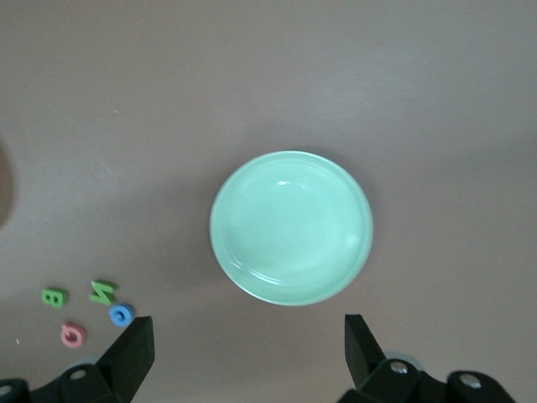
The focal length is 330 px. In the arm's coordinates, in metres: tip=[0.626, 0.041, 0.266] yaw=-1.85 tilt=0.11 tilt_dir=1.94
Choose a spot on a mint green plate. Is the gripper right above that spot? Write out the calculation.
Mint green plate: at (291, 222)
Spot straight below the gripper: (276, 212)
Gap right in the image ~ 0.019 m
Gap up in the image ~ -0.012 m
Image right, in the arm's axes = (cos(yaw), sin(yaw)) = (cos(-1.85), sin(-1.85)) = (-0.276, -0.961)
Image up, in the arm's axes = (-sin(yaw), cos(yaw)) = (0.961, -0.276)
Move = gap right * image right + gap up * image up = 0.019 * (-0.276, -0.961) + (-0.012) * (0.961, -0.276) = (-0.017, -0.015) m
Goal = tip + move = (0.626, 0.041) + (-0.017, -0.015) = (0.609, 0.026) m
Distance to move = sqrt((-0.017)**2 + (-0.015)**2) = 0.023 m
Lined up (within 0.02 m)? 0.023 >= 0.02, so no
